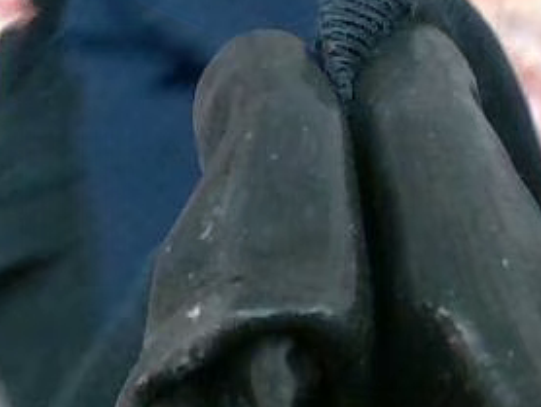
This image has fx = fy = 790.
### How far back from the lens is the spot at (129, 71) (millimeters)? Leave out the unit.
301

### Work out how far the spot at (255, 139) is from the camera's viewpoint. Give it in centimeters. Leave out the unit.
6.8

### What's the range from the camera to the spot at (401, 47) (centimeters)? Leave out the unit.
8.7

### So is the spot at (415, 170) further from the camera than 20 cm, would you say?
No

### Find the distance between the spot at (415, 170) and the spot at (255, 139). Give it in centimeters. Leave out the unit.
1.4

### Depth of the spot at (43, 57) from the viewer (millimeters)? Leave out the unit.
324

